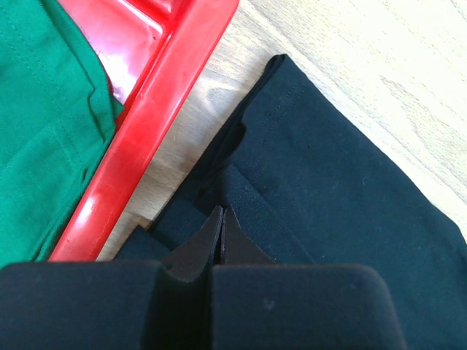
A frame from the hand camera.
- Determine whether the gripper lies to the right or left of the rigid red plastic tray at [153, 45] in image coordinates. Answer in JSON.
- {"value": "right"}
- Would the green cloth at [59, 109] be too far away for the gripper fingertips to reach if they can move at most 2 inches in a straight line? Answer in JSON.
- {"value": true}
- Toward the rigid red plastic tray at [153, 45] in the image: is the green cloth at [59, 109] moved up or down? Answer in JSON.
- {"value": "up"}
